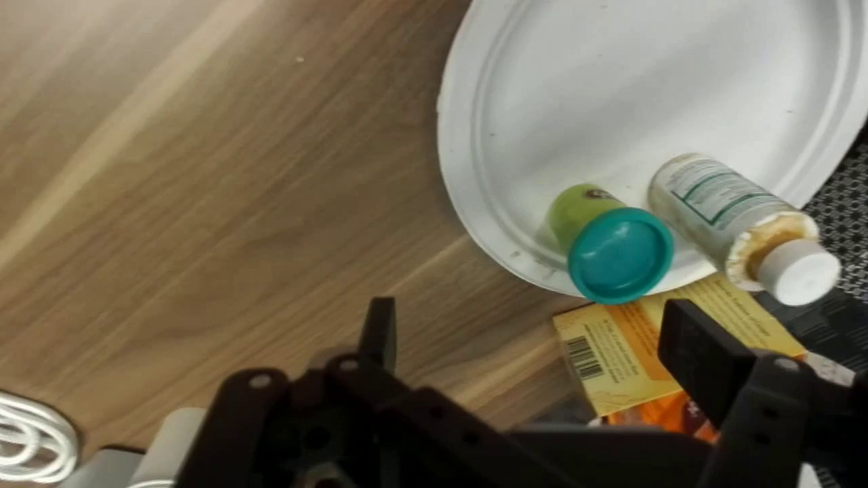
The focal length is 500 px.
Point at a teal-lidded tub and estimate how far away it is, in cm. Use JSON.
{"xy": [614, 247], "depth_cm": 23.6}
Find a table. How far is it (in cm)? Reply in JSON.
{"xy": [237, 204], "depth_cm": 26.3}
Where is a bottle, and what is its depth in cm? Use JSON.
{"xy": [738, 223], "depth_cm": 21.6}
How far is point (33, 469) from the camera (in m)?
0.360
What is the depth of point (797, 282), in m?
0.201
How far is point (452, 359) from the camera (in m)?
0.340
